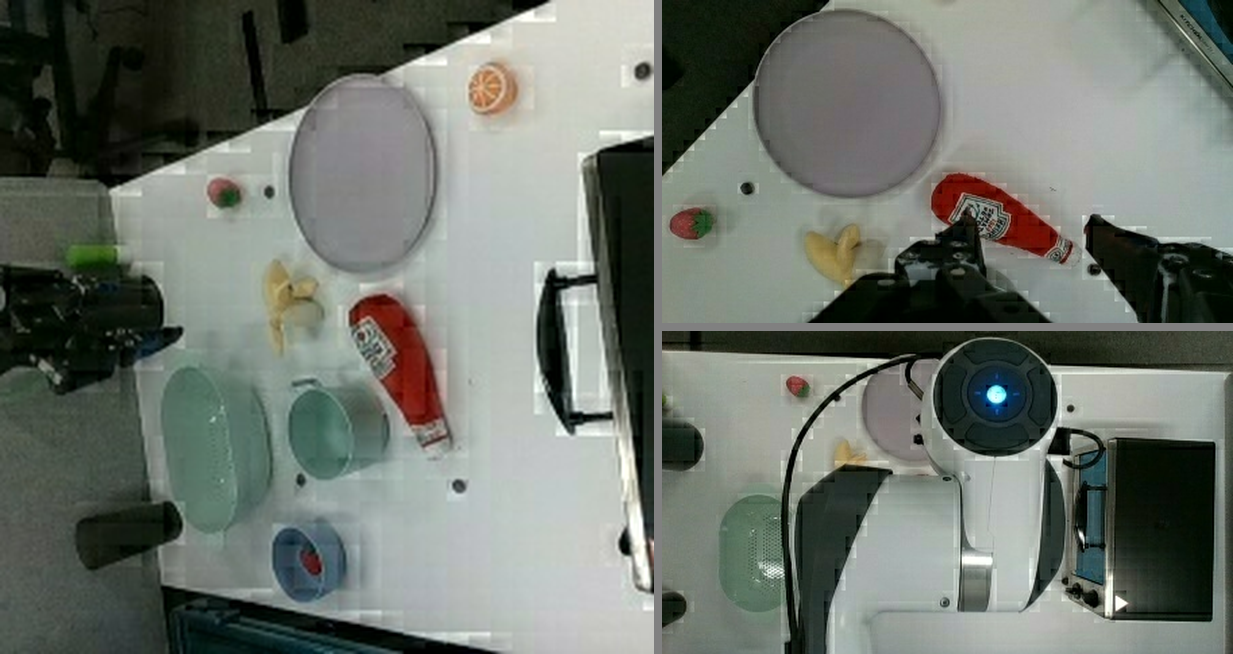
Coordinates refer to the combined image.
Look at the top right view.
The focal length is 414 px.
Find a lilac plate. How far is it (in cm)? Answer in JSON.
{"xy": [847, 101], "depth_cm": 54.2}
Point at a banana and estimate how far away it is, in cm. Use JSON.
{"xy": [833, 249], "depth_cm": 53.8}
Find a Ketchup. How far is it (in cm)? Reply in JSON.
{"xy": [1001, 220], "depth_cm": 52.4}
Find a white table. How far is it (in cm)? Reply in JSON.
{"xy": [1079, 101], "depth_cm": 55.8}
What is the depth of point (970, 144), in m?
0.555
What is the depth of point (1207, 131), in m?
0.560
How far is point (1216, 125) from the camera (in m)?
0.560
